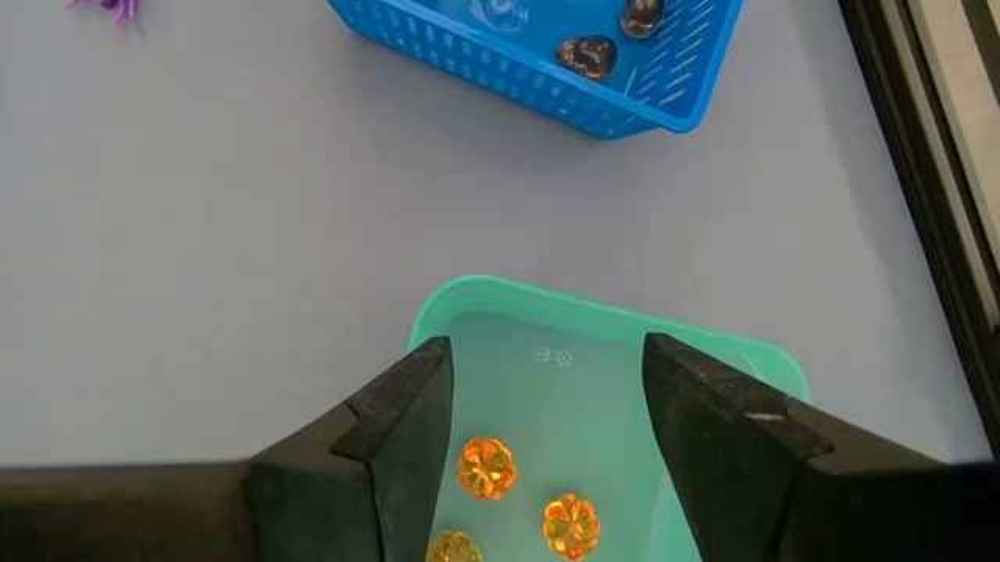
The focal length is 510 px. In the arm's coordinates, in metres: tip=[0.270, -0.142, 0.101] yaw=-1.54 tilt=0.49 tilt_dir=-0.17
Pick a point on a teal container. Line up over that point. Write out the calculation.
Teal container: pixel (547, 345)
Spot straight below the gripper: (497, 357)
Error right in the image ≈ 0.021 m
Error up in the image ≈ 0.005 m
Image right, in the arm's axes = (cos(yaw), sin(yaw)) = (cos(-1.54), sin(-1.54)) = (0.031, -1.000)
Image up, in the arm's axes = (-sin(yaw), cos(yaw)) = (1.000, 0.031)
Move = error right × image right + error up × image up = 0.021 × (0.031, -1.000) + 0.005 × (1.000, 0.031) = (0.006, -0.021) m
Goal = tip + move = (0.270, -0.142) + (0.006, -0.021) = (0.276, -0.163) m
Distance to move = √(0.006² + (-0.021)²) = 0.022 m
Lined up before moving (within 0.02 m)? 0.022 ≥ 0.02, so no
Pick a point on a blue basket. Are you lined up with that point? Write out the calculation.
Blue basket: pixel (488, 39)
Spot straight below the gripper: (497, 357)
Error right in the image ≈ -0.010 m
Error up in the image ≈ 0.103 m
Image right, in the arm's axes = (cos(yaw), sin(yaw)) = (cos(-1.54), sin(-1.54)) = (0.031, -1.000)
Image up, in the arm's axes = (-sin(yaw), cos(yaw)) = (1.000, 0.031)
Move = error right × image right + error up × image up = -0.010 × (0.031, -1.000) + 0.103 × (1.000, 0.031) = (0.103, 0.013) m
Goal = tip + move = (0.270, -0.142) + (0.103, 0.013) = (0.373, -0.129) m
Distance to move = √(0.103² + 0.013²) = 0.104 m
Lined up (within 0.02 m)? 0.104 ≥ 0.02, so no
